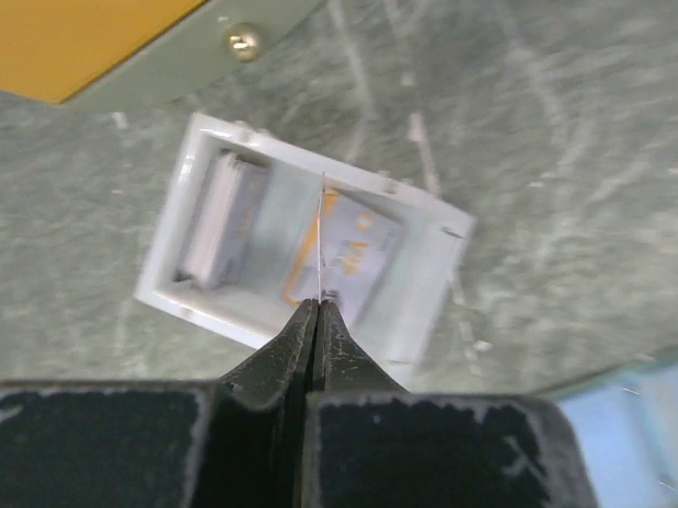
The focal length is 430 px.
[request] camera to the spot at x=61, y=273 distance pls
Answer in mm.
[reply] 357 mm
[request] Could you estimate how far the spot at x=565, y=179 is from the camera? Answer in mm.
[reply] 299 mm
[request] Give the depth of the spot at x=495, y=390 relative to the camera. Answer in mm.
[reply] 313 mm
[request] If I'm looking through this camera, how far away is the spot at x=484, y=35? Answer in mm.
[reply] 302 mm
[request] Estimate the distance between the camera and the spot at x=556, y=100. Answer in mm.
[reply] 297 mm
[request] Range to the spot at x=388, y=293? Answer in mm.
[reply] 311 mm
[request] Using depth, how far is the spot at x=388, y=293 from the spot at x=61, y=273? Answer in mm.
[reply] 273 mm
